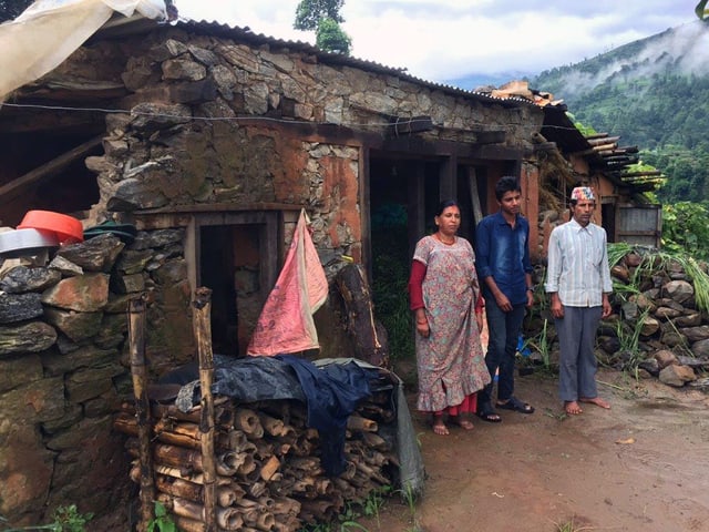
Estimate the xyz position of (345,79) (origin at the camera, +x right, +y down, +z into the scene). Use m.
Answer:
(-0.08, -1.62, 5.05)

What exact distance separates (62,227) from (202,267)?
7.21 ft

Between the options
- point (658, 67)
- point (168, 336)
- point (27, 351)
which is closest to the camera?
point (27, 351)

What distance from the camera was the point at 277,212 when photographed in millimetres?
4539

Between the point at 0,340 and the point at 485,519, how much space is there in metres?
2.76

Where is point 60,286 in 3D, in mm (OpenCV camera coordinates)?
(-1518, 106, 2994)

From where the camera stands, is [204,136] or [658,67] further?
[658,67]

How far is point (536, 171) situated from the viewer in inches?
303

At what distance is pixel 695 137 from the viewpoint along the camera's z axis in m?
28.6

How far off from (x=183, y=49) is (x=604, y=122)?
1380 inches

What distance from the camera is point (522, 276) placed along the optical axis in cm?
477

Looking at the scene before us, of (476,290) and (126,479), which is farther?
(476,290)

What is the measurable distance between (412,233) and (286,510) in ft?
12.4

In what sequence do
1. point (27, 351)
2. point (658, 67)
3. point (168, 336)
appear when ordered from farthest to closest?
1. point (658, 67)
2. point (168, 336)
3. point (27, 351)

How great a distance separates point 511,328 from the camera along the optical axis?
482 centimetres

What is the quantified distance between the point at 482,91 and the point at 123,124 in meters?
6.35

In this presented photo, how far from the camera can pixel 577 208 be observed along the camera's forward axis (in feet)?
15.6

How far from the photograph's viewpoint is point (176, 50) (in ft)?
12.3

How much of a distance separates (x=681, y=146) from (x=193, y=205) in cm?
2974

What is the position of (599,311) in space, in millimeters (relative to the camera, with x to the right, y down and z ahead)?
(2085, 391, 4930)

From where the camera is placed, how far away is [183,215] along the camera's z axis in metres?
3.83

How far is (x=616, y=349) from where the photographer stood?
625 centimetres

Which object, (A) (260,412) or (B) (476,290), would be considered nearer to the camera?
(A) (260,412)
